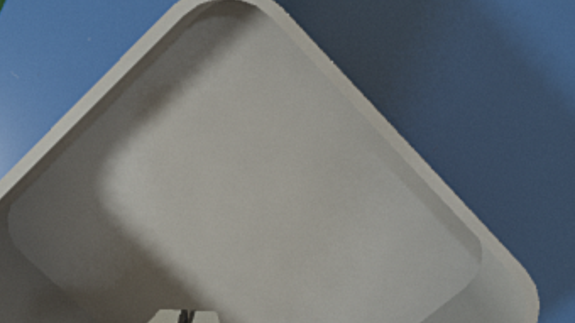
To bring the tool in line with the bin near x=249, y=240, nudge it right.
The gripper's remaining advance to be level with the bin near x=249, y=240 is 176 millimetres.
Distance from the claw tips to pixel x=21, y=232 is estimated at 238 millimetres.
